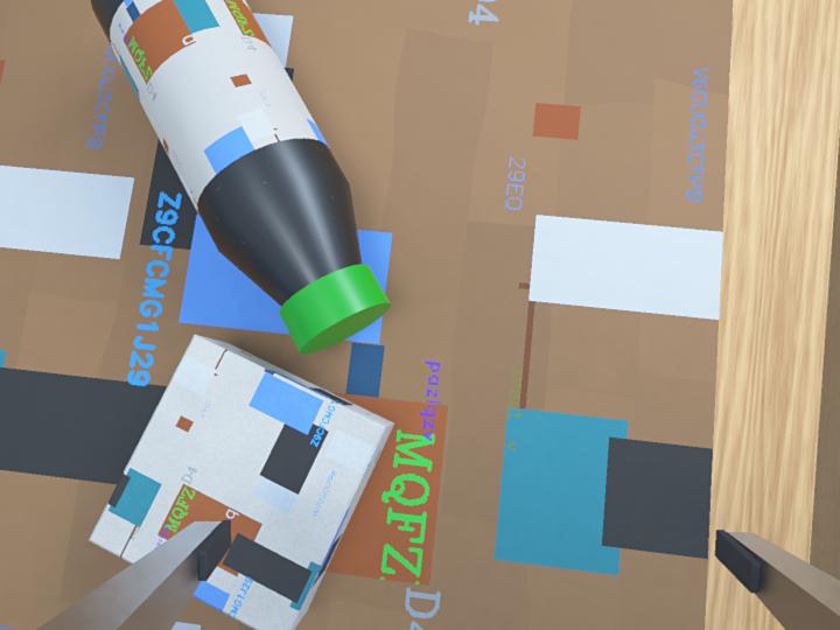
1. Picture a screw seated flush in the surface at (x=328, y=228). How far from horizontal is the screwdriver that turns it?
About 48 degrees.
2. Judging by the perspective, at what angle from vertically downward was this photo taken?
About 9 degrees.
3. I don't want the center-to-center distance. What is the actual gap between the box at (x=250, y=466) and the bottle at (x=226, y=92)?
About 0.8 centimeters.
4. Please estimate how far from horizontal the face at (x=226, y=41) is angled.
About 31 degrees.
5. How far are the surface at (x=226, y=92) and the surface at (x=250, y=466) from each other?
About 10.3 centimeters.
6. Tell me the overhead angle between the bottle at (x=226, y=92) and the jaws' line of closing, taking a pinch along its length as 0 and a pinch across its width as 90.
About 60 degrees.
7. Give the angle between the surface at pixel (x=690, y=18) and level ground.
About 0 degrees.
